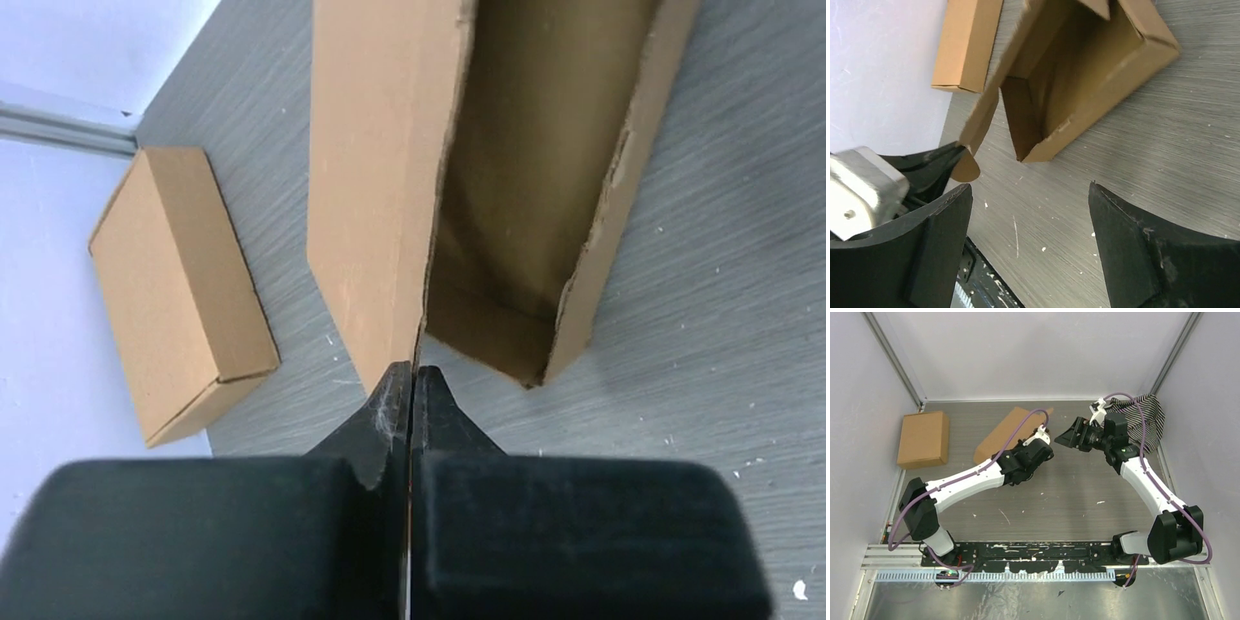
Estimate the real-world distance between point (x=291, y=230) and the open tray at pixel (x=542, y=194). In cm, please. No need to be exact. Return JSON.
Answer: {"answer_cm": 25}
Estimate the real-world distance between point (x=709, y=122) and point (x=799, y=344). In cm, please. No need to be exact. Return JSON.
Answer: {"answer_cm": 12}
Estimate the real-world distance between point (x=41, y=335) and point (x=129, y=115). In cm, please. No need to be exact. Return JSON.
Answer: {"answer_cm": 31}
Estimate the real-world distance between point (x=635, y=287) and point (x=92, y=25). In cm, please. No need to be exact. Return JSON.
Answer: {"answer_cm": 60}
